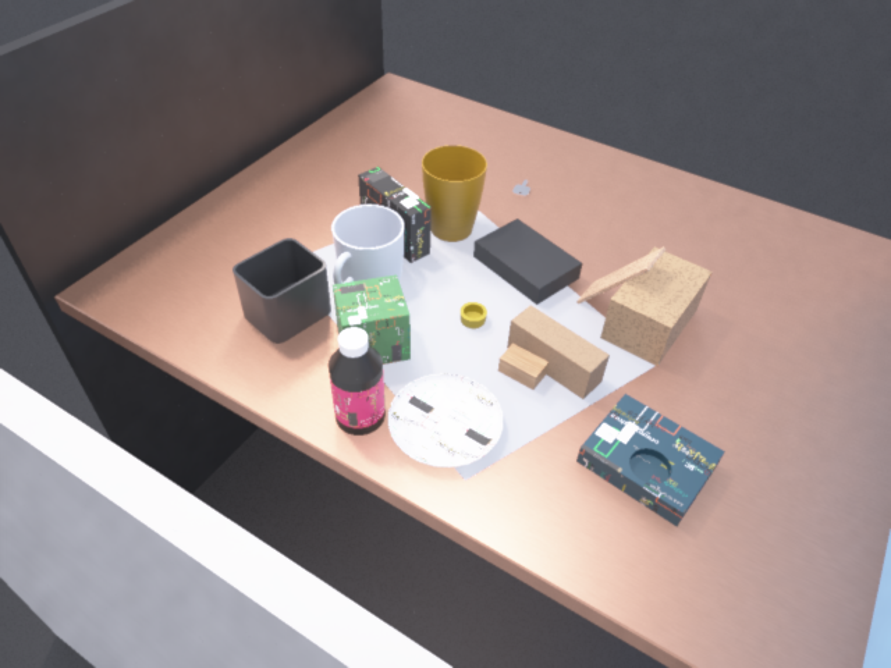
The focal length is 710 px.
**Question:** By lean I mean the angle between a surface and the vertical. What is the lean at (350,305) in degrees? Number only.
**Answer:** 90

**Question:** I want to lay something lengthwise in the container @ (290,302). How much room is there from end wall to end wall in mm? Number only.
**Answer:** 89

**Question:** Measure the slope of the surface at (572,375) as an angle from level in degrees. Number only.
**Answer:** 90

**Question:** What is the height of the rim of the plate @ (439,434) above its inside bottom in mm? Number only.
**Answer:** 11

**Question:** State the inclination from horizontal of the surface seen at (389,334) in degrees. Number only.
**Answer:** 90

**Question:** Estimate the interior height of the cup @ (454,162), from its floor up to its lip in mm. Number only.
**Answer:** 113

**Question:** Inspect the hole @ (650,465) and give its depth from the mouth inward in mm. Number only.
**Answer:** 12

